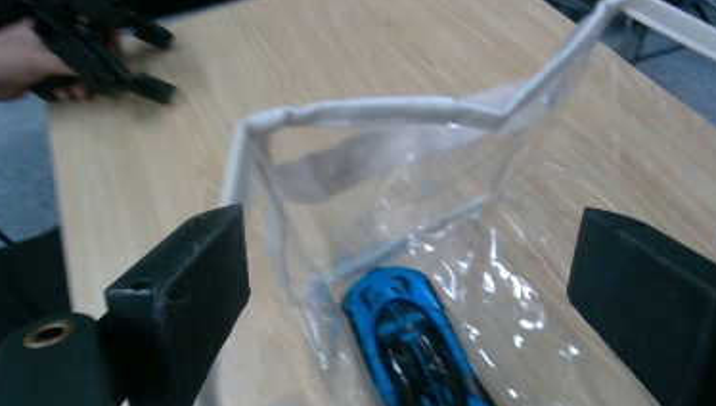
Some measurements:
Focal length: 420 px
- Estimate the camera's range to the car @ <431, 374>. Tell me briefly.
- It's about 26.2 cm away.
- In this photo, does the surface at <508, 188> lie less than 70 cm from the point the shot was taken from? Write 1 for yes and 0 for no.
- 1
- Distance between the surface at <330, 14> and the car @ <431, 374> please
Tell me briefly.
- About 45.0 cm, straight-line.
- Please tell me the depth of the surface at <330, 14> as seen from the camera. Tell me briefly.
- I'd say 53.3 cm.
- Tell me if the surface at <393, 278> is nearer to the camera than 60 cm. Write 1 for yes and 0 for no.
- 1
